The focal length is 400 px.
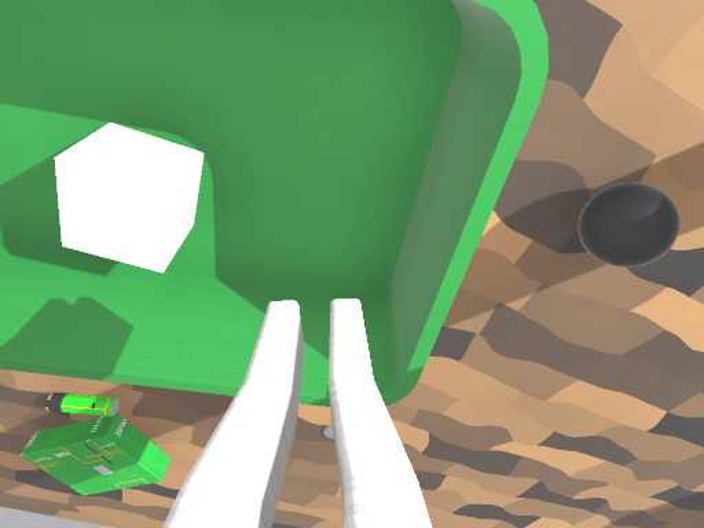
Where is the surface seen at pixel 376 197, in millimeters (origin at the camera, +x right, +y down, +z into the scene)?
(13, -36, 218)

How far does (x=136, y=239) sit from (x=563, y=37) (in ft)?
0.682

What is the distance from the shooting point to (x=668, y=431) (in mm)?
352

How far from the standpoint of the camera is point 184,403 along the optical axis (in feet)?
1.105

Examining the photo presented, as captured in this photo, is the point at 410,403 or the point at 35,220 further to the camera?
the point at 410,403

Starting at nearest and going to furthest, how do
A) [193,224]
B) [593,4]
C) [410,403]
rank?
1. [593,4]
2. [193,224]
3. [410,403]

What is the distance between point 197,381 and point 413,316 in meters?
0.107

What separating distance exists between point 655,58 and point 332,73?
0.144m

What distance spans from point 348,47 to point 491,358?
230 millimetres

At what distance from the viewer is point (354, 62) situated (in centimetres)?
17.9

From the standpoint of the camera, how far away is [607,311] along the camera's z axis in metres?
0.270

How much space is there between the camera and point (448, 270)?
0.151m

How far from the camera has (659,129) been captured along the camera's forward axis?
198 millimetres

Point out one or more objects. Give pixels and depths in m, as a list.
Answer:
- ball [629,224]: 0.187 m
- battery [81,404]: 0.320 m
- block [128,195]: 0.170 m
- box [98,455]: 0.344 m
- bin [290,175]: 0.212 m

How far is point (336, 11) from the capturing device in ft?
0.551

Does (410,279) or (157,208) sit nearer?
(157,208)

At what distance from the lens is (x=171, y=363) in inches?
7.80

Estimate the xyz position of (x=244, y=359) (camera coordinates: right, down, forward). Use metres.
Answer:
(-0.055, 0.049, 0.208)
